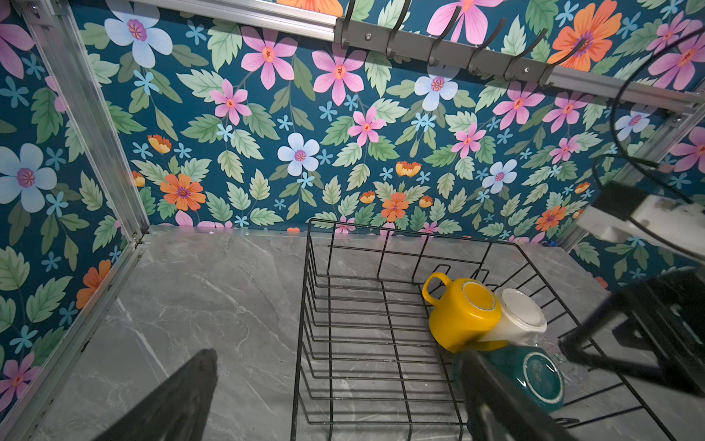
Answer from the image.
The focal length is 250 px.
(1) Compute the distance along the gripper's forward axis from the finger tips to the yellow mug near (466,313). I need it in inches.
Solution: 8.2 in ahead.
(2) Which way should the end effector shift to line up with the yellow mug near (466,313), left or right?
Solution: Right, as far as I can tell.
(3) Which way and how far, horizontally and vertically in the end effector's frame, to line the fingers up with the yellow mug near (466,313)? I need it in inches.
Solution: Move 7.7 in to the right and 7.4 in down.
